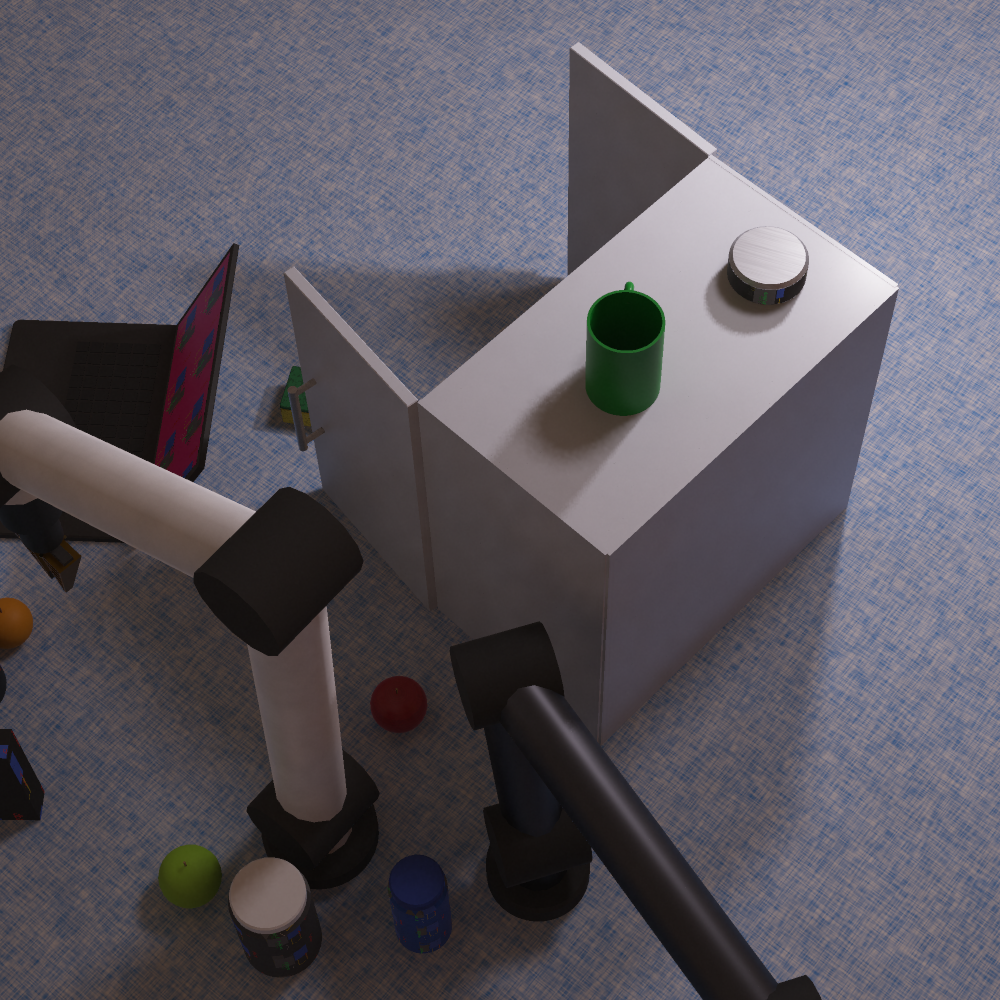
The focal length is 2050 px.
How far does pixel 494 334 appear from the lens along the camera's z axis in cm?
271.9

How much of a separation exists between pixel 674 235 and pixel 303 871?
32.20 inches

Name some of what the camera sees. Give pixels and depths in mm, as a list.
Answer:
- mug (619, 370): 2040 mm
- jar (275, 917): 2148 mm

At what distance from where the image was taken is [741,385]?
2.12 m

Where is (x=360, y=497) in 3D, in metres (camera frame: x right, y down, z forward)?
(-0.168, -0.003, 2.469)

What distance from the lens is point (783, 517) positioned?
7.842ft

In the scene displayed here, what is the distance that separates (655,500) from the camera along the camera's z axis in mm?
2054

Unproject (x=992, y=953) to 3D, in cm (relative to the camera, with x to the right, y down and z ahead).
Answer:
(54.5, 50.2, 226.5)

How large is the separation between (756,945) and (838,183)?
1.11 m

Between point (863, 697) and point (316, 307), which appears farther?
point (863, 697)

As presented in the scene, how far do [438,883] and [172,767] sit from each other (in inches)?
16.05

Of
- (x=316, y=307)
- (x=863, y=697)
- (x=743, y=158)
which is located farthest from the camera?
(x=743, y=158)

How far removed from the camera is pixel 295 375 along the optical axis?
8.677 feet

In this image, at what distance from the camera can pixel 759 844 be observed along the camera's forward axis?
2.34 metres

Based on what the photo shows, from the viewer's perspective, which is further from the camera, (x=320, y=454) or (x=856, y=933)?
(x=320, y=454)

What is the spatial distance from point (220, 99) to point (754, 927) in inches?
55.94

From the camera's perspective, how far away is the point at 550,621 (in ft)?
7.39

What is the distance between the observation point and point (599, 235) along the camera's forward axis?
2.60 m
